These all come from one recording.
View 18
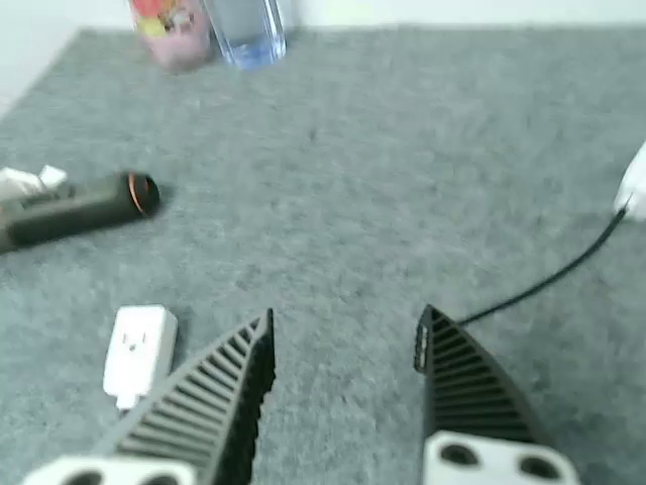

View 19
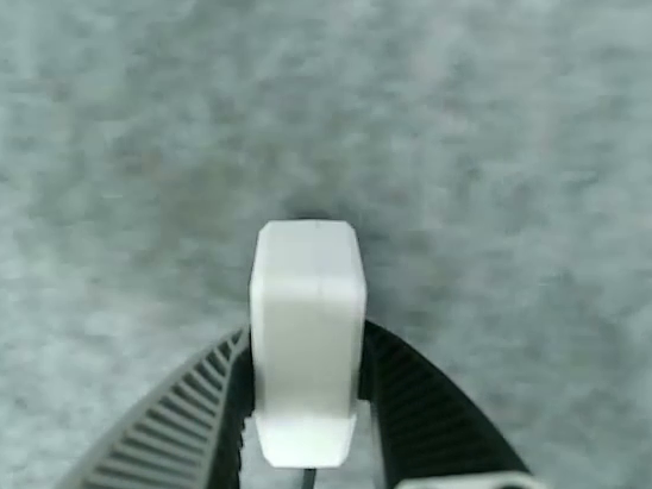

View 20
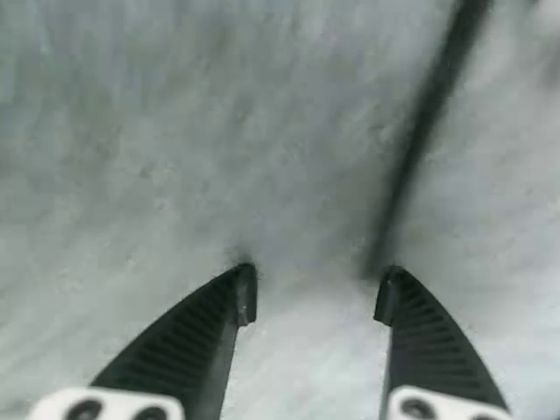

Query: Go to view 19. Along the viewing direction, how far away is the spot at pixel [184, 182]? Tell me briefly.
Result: Approximately 4.9 inches.
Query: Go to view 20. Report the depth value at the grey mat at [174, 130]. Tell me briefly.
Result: It's 4.3 inches away.
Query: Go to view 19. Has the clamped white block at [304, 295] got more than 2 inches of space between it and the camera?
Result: Yes.
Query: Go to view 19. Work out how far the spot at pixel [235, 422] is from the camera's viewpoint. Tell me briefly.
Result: 3.8 inches or so.
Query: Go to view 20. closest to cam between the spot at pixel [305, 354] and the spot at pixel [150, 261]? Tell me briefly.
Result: I'd say the spot at pixel [150, 261].
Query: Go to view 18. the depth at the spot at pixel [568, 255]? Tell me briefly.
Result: Its depth is about 10.6 inches.
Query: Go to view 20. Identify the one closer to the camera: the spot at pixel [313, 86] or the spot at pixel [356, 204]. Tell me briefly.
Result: the spot at pixel [313, 86]
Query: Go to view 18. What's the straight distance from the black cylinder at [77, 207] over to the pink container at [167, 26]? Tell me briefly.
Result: They're about 7.4 inches apart.
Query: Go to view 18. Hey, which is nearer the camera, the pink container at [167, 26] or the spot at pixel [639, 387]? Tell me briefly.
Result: I'd say the spot at pixel [639, 387].
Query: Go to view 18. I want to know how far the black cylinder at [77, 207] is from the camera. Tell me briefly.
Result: Maybe 12.6 inches.
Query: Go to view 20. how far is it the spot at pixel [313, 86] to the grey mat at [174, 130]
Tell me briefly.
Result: Best guess: 1.6 inches.
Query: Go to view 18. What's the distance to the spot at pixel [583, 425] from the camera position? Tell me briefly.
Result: Maybe 8.5 inches.
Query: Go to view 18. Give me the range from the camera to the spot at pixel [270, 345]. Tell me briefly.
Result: Depth: 4.6 inches.
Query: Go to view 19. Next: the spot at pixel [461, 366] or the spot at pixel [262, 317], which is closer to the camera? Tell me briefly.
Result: the spot at pixel [262, 317]
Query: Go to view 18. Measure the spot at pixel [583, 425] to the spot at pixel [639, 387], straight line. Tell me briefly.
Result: It's about 1.4 inches.
